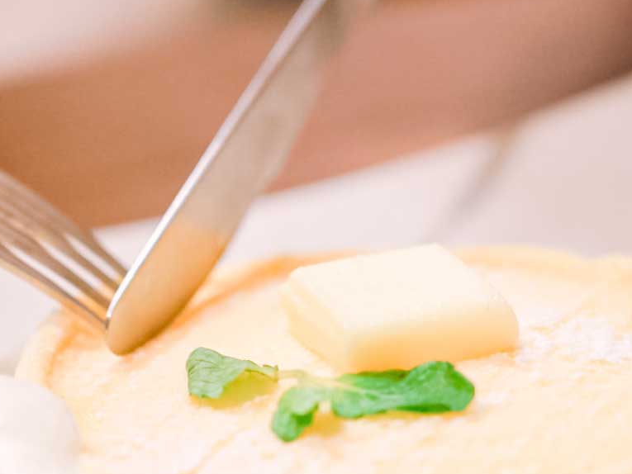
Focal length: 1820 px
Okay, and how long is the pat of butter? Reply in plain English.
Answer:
3.6 cm.
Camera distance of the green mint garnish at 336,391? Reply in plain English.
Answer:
Around 26.9 cm.
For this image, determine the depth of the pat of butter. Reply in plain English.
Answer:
27.6 cm.
